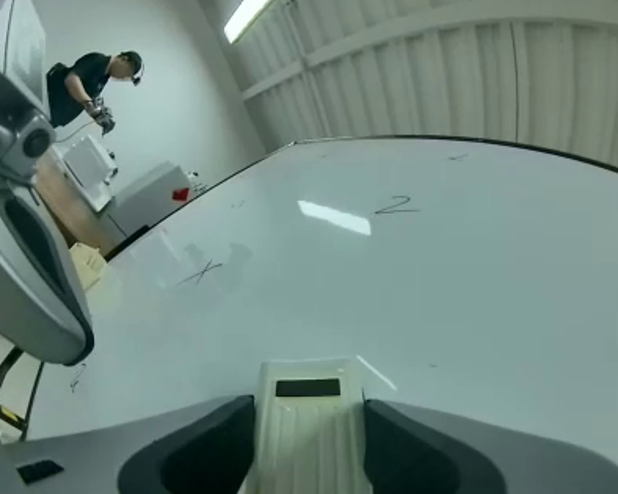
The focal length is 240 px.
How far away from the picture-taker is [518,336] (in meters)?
0.11

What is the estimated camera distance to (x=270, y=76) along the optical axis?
89.73 inches

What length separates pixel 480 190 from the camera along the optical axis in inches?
9.51

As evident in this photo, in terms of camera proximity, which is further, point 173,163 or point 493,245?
point 173,163

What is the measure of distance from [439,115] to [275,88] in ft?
6.13

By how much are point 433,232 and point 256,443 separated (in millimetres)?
215

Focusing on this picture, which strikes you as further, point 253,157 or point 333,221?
point 253,157

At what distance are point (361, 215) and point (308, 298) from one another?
0.430ft

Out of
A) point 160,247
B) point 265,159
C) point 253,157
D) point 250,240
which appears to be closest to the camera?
point 250,240

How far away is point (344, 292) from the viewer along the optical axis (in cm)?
18.8

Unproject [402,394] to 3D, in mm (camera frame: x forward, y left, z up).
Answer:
(109, -52, -80)

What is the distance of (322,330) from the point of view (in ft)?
0.54

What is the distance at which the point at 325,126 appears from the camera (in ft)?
7.83

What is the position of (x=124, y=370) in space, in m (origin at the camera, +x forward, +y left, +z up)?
(0.196, 0.200, -0.126)

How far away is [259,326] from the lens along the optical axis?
0.19 m

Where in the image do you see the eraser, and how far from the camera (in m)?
[308,490], 0.065 m

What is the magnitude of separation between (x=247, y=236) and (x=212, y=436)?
295mm

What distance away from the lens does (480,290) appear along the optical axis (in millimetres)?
144
